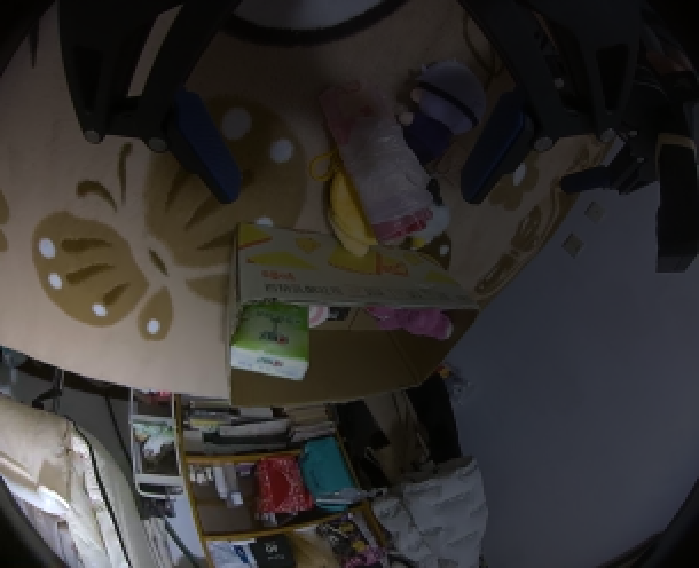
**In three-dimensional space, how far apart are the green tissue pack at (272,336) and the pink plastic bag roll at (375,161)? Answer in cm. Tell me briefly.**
I'd say 14.3 cm.

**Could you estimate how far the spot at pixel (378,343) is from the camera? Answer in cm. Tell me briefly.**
I'd say 37.7 cm.

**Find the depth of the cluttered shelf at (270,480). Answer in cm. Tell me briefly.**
I'd say 77.8 cm.

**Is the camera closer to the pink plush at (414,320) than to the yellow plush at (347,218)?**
No

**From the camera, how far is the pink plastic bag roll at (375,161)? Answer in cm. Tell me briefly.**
The camera is 18.5 cm from the pink plastic bag roll at (375,161).

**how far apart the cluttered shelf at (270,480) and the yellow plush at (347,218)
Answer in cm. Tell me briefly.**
I'd say 103.0 cm.

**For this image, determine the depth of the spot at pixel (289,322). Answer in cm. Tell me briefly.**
About 19.0 cm from the camera.

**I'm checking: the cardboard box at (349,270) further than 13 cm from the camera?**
Yes

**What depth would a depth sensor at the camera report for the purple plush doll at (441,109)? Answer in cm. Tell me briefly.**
17.9 cm, roughly.

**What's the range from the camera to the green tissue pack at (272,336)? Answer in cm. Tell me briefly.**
Estimated at 17.2 cm.

